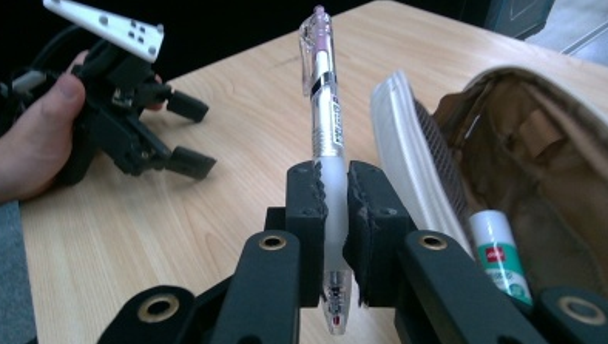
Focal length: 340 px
Quick one: depth of the glue stick located at (497, 252)? -> 8.2 inches.
How far off is the open pencil case located at (520, 139) from whoever took this picture? -> 8.3 inches.
Measure how far the glue stick located at (497, 252) and the point at (246, 77) are from each other. -> 13.8 inches.
What depth would a depth sensor at the camera report for the point at (246, 77)? -> 17.4 inches.
